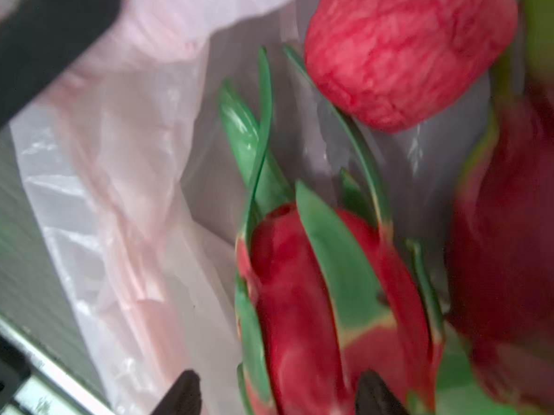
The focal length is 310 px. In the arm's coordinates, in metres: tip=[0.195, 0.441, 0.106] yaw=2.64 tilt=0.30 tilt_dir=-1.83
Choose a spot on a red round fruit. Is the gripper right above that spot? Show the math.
Red round fruit: pixel (404, 29)
Where the gripper would land: (290, 384)
Error right in the image ≈ 0.031 m
Error up in the image ≈ 0.097 m
Image right, in the arm's axes = (cos(yaw), sin(yaw)) = (cos(2.64), sin(2.64)) = (-0.877, 0.481)
Image up, in the arm's axes = (-sin(yaw), cos(yaw)) = (-0.481, -0.877)
Move = error right × image right + error up × image up = 0.031 × (-0.877, 0.481) + 0.097 × (-0.481, -0.877) = (-0.074, -0.070) m
New position = tip + move = (0.195, 0.441) + (-0.074, -0.070) = (0.121, 0.371) m
Distance to move = √((-0.074)² + (-0.070)²) = 0.102 m
Lined up (within 0.02 m)? 0.102 ≥ 0.02, so no
